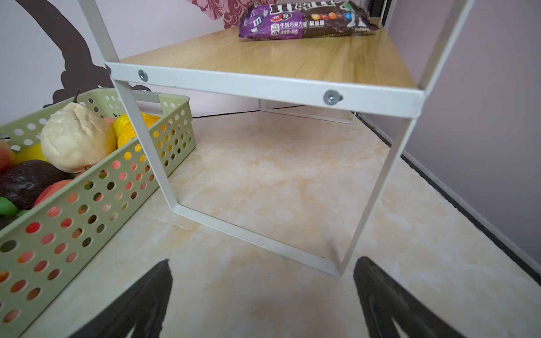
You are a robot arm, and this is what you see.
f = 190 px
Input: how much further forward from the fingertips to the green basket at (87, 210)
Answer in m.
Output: about 0.08 m
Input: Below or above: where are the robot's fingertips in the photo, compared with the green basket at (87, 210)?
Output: below
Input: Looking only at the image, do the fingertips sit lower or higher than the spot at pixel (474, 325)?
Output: higher
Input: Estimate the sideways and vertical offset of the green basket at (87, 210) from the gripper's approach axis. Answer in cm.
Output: 17 cm left / 4 cm down
